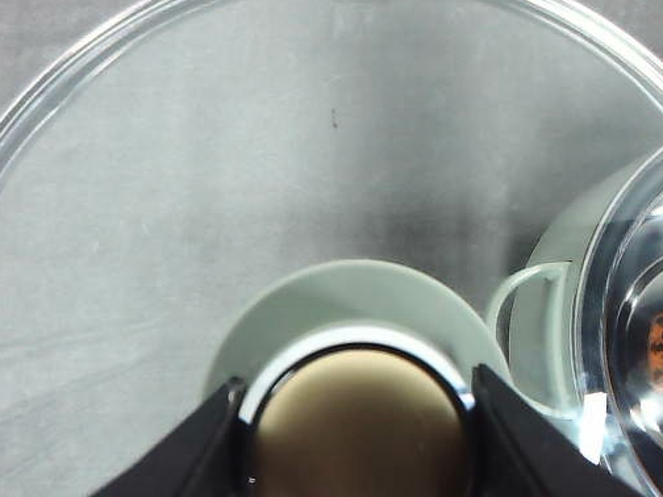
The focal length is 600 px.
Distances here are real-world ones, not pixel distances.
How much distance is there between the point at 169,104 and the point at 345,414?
1.330 feet

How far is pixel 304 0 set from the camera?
18.32 inches

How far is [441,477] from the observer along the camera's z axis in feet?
0.305

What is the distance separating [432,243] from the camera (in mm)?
417

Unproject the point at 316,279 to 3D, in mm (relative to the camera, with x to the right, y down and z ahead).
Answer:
(-3, 6, 121)

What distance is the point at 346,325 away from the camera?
0.102 meters

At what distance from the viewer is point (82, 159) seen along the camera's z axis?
17.87 inches

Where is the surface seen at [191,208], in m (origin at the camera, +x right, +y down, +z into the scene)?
(-0.101, -0.029, 0.439)

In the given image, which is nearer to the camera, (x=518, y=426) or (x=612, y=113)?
(x=518, y=426)

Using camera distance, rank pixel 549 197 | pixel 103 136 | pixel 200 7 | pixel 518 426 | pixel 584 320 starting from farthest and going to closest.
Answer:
pixel 103 136, pixel 549 197, pixel 584 320, pixel 200 7, pixel 518 426

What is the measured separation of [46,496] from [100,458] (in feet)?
0.135

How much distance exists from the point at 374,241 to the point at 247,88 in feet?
0.498

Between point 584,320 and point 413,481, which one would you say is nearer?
point 413,481

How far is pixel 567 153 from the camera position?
1.384ft

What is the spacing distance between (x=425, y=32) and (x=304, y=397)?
0.408 m

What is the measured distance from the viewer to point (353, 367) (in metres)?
0.097

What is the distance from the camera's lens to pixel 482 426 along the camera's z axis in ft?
0.316

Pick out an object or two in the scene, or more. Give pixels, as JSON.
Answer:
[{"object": "glass lid", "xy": [194, 192]}]
